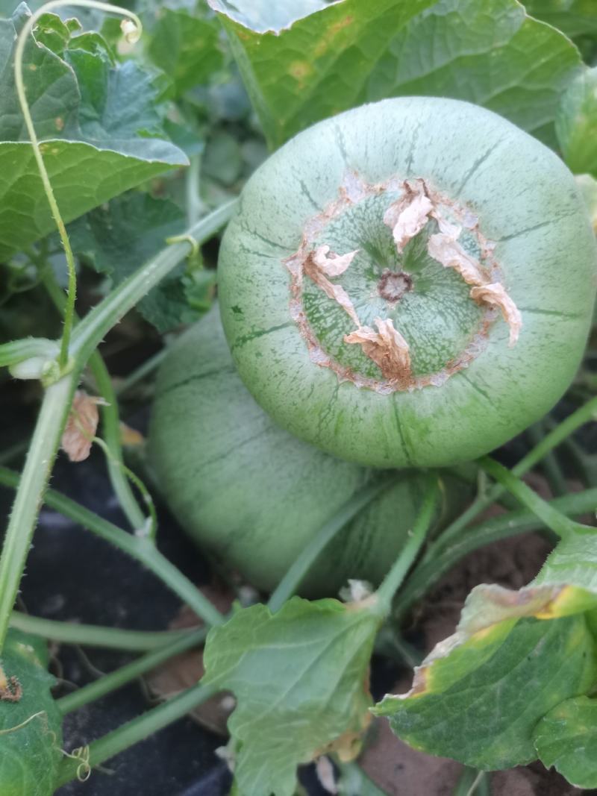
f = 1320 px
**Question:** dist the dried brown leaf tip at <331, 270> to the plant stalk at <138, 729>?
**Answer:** They're about 167 millimetres apart.

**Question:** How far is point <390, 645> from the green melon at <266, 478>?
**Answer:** Around 79 millimetres, point to point.

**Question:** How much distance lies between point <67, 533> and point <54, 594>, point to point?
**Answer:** Roughly 33 millimetres in a straight line.

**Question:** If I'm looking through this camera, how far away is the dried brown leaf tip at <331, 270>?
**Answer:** 409 millimetres from the camera.

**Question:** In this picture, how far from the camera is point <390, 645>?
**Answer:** 499 millimetres from the camera.

